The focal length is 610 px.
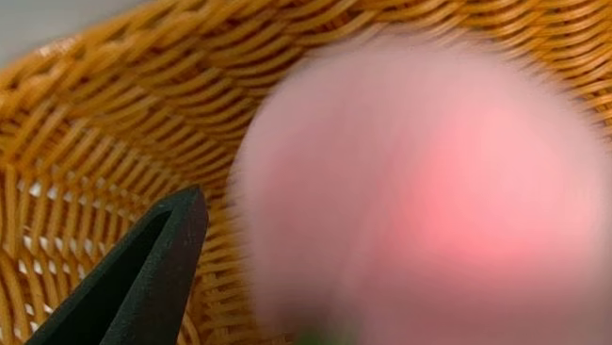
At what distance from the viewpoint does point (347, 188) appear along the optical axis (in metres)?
0.147

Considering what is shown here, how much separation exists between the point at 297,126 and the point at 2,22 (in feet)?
0.308

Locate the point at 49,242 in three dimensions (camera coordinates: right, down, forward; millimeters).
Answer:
(-84, 24, 211)

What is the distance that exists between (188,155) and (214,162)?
10 millimetres

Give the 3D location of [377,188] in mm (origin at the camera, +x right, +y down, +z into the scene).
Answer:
(17, 4, 145)

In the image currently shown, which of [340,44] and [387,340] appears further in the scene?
[340,44]

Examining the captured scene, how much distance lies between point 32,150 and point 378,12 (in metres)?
0.119

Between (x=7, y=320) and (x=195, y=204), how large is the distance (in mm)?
113

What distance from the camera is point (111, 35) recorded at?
0.607ft

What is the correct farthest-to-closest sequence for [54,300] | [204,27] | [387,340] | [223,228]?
[223,228]
[54,300]
[204,27]
[387,340]

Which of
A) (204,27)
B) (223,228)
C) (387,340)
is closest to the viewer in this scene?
(387,340)

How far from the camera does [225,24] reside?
0.585 feet

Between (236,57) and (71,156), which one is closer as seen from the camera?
(236,57)

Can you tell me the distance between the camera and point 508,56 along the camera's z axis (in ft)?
0.657

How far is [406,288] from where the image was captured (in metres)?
0.138

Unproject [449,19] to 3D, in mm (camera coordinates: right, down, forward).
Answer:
(44, -46, 185)

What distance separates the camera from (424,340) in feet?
0.452

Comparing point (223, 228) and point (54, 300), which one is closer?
point (54, 300)

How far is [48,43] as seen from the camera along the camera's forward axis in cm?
20.0

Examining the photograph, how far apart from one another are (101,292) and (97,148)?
138 millimetres

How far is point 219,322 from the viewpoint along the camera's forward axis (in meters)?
0.239

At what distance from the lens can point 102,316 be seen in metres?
0.088

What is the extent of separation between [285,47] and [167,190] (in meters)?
0.087
